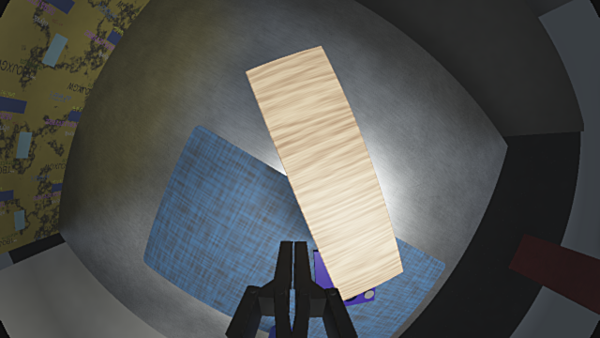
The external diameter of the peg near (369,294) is 2cm.
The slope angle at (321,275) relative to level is 0°.
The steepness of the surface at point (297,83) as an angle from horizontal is 0°.
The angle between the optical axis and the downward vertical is 4°.
